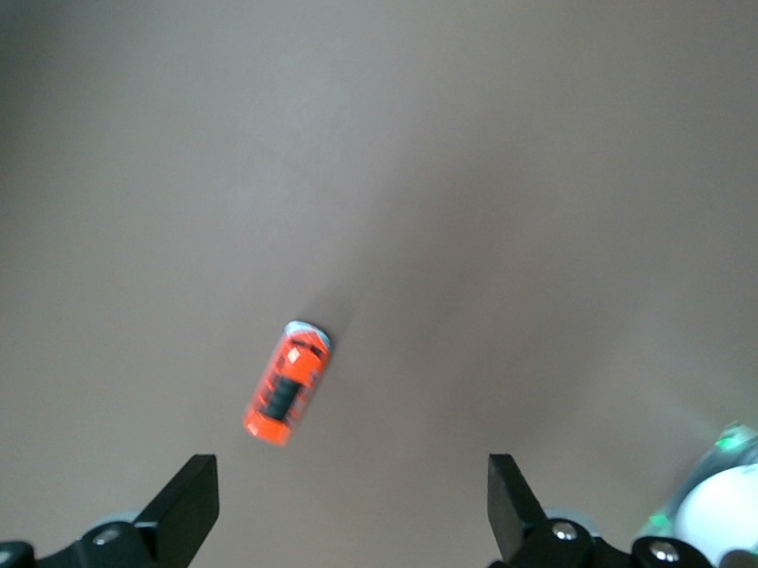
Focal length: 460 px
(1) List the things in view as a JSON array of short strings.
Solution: ["toy car", "black gripper fingers", "white rounded object with green lights", "plain grey surface"]
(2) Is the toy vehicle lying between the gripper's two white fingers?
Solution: No, the fingers are black, and it lies beyond them.
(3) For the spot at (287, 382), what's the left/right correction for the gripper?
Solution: 8.8 cm left
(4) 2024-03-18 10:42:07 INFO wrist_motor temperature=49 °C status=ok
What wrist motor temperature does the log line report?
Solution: 49 °C
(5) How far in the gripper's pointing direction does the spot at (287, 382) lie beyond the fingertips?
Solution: Approximately 30.0 cm
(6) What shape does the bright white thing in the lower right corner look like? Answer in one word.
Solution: Round
